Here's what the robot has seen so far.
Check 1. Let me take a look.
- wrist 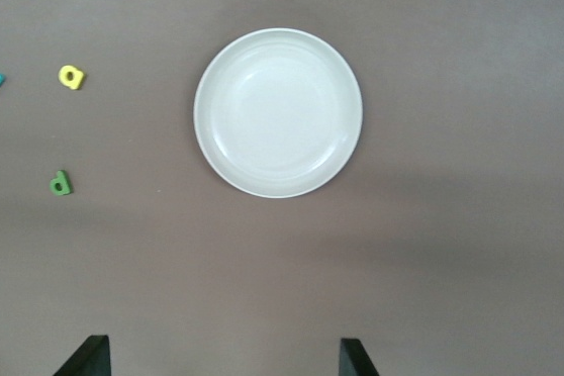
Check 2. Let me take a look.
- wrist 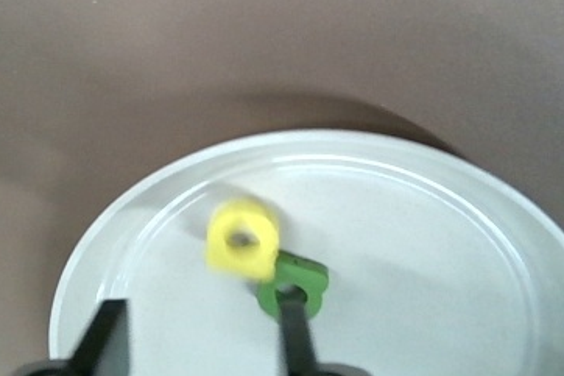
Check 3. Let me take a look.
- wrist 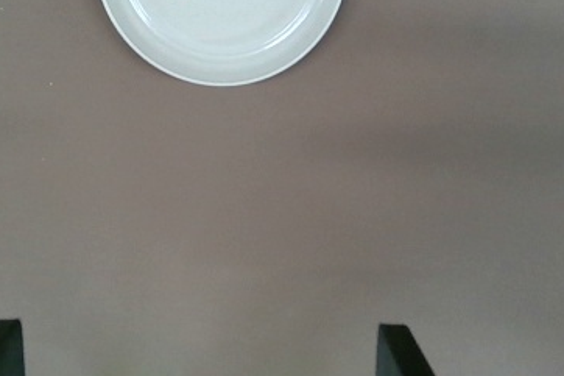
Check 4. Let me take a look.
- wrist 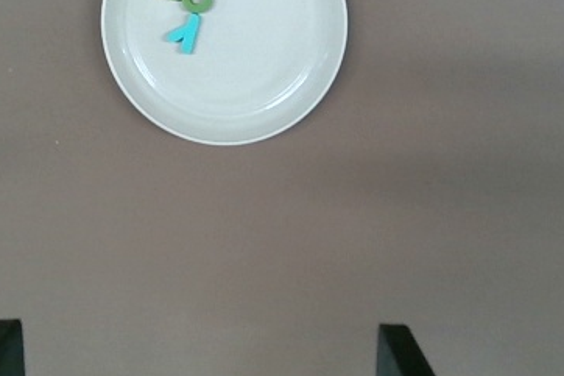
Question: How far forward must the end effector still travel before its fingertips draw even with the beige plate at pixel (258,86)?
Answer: about 0.363 m

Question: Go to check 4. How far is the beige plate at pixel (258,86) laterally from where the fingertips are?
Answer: right 0.025 m

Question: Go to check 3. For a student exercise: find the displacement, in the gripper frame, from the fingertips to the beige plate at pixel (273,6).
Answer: right 0.037 m, up 0.112 m, forward 0.352 m

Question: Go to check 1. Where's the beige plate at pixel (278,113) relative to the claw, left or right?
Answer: right

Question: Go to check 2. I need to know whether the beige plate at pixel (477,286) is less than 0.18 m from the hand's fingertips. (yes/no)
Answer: yes

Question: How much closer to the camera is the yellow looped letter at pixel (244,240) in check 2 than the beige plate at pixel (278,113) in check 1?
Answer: 0.267 m

